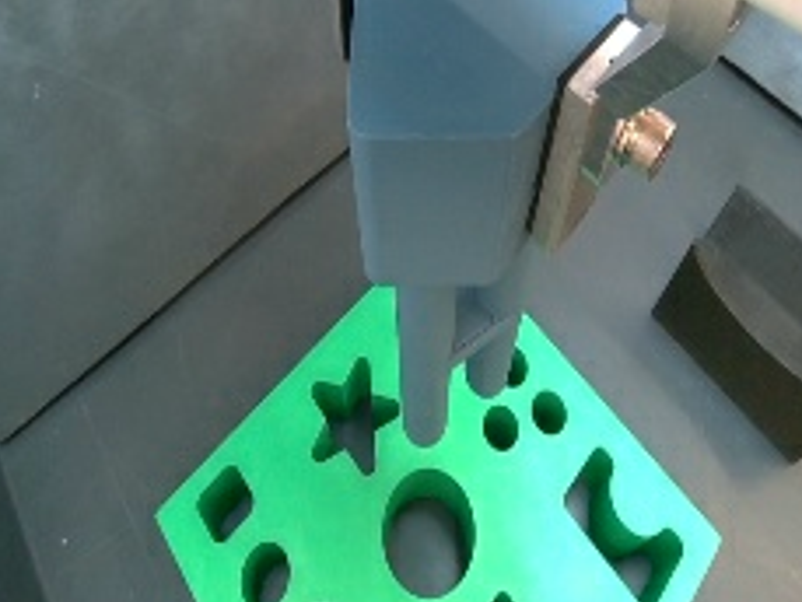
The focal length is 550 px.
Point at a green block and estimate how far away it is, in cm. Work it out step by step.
Location: (551, 495)
Opposite edges: (190, 477), (667, 477)
Size in pixels = 667 - 190 = 477 px
Real size ~ 28.0 cm
Distance from the camera = focal length * real size / size in pixels = 550 * 28.0 / 477 = 32.3 cm
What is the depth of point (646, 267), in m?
0.44
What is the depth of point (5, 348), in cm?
35.0
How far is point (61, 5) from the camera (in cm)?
31.3
